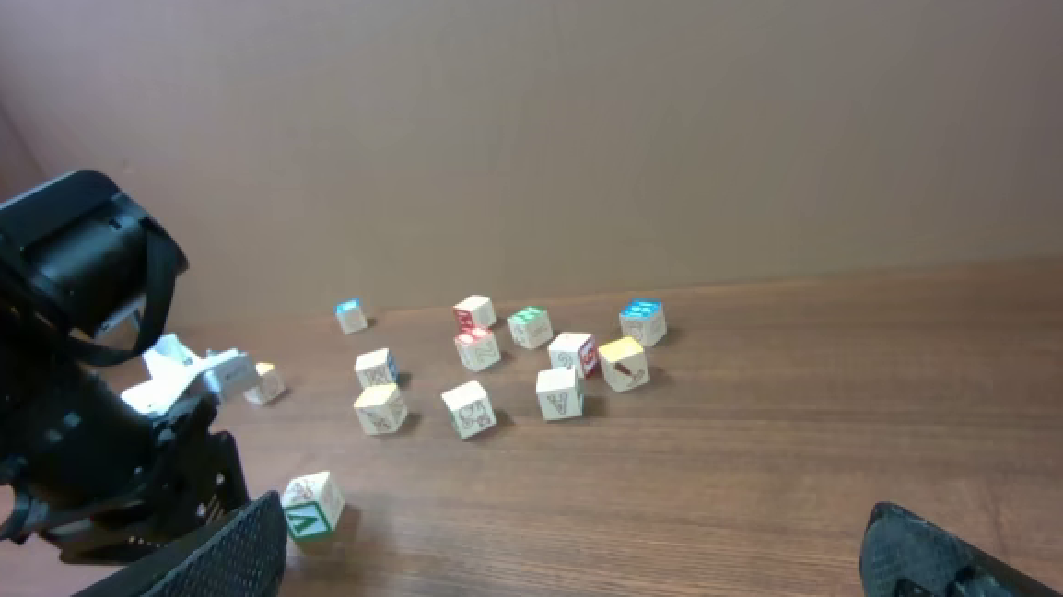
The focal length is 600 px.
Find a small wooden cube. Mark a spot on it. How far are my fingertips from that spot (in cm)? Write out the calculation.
Where the fingertips would meet: at (573, 531), depth ≈ 9.5 cm
Small wooden cube: at (623, 356), depth ≈ 46.7 cm
Ahead = object depth - fingertip depth = 46.7 - 9.5 = 37.2 cm
Right of the fingertips ≈ 3.8 cm
Down from the fingertips ≈ 0.0 cm
Straight-line distance = sqrt(ahead^2 + right^2 + down^2) = sqrt(37.2^2 + 3.8^2 + 0.0^2) = 37.4 cm
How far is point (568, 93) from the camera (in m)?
0.574
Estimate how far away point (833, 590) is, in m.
0.278
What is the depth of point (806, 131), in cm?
52.8
